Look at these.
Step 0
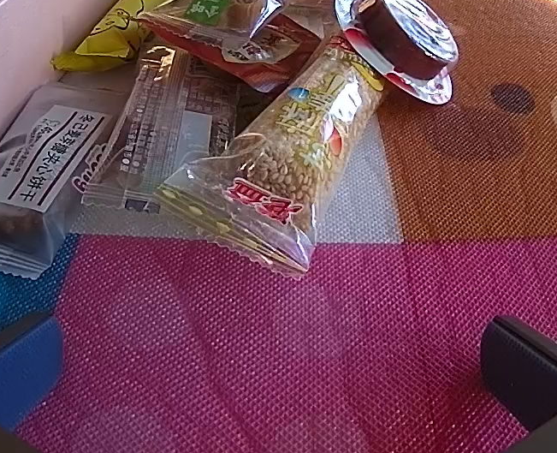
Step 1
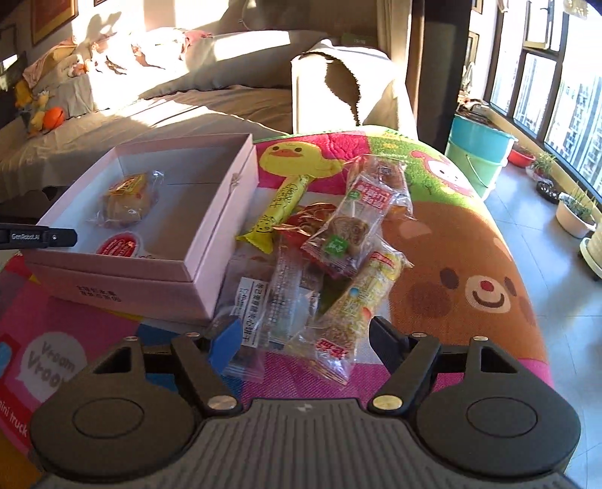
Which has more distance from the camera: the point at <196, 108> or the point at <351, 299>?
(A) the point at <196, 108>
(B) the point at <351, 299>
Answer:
A
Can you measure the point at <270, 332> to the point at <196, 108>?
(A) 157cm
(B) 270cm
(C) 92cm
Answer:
C
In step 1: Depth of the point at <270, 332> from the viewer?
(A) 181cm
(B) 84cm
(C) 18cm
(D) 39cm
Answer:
C
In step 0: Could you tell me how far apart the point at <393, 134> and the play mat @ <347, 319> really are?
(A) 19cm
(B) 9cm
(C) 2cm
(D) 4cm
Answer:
B
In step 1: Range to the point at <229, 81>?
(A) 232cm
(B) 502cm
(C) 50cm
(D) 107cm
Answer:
D
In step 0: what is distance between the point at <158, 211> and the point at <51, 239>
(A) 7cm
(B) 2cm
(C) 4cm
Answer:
C
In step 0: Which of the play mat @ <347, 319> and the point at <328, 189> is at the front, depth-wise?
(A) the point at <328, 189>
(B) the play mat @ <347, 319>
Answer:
B
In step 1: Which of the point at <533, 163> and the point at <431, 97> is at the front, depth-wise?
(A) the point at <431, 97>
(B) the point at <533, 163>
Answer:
A
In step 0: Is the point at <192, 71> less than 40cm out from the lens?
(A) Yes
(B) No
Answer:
A
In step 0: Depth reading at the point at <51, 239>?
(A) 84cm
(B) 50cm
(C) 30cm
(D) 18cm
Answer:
D
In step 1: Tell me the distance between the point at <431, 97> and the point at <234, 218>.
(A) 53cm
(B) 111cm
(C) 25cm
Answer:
B
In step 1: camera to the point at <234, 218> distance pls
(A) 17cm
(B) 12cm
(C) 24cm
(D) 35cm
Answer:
C
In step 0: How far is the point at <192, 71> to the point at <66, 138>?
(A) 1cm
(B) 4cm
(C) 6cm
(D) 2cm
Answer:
C
